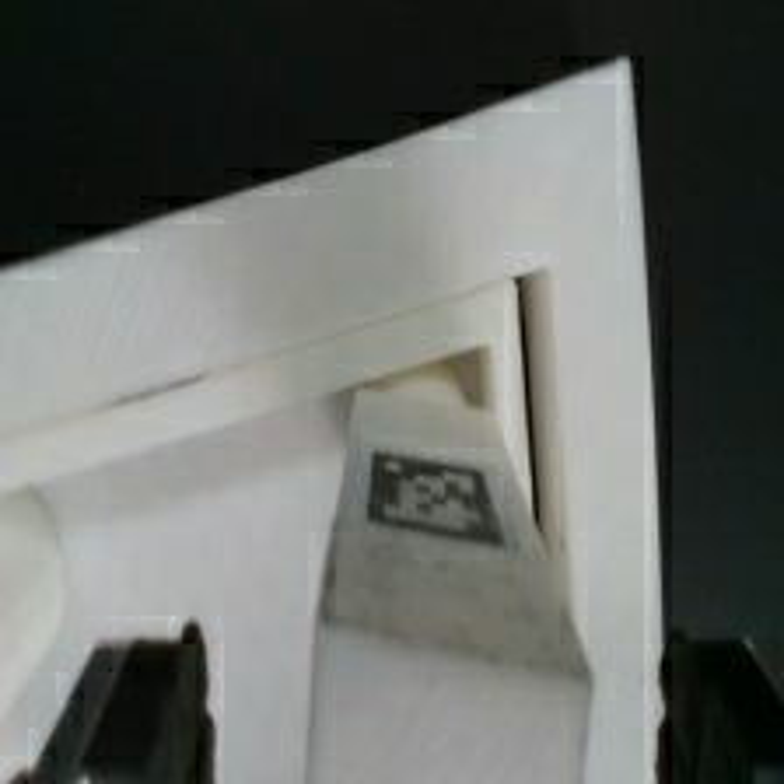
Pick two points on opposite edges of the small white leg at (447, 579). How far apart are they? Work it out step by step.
Real size ≈ 3.2 cm
Edge pixels: (327, 579), (554, 579)
Size in the image = 554 - 327 = 227 px
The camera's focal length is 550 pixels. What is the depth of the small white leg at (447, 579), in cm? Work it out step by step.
Depth = focal length × real size / size in the image = 550 × 3.2 / 227 = 7.8 cm
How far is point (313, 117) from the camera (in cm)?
14.1
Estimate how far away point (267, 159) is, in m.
0.143
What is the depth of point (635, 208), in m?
0.119
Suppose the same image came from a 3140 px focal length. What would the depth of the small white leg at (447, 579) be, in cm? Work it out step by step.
Depth = focal length × real size / size in the image = 3140 × 3.2 / 227 = 44.3 cm
